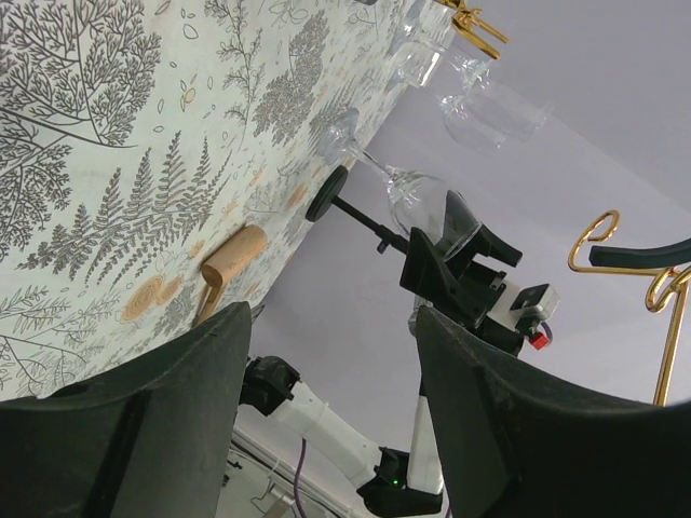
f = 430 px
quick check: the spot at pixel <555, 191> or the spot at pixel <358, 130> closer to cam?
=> The spot at pixel <358, 130>.
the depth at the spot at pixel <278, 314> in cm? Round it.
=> 101cm.
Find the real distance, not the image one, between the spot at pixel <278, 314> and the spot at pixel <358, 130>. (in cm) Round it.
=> 50cm.
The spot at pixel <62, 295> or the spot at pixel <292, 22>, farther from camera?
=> The spot at pixel <292, 22>.
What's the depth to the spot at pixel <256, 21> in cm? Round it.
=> 20cm.
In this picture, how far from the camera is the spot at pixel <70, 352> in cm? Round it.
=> 24cm.
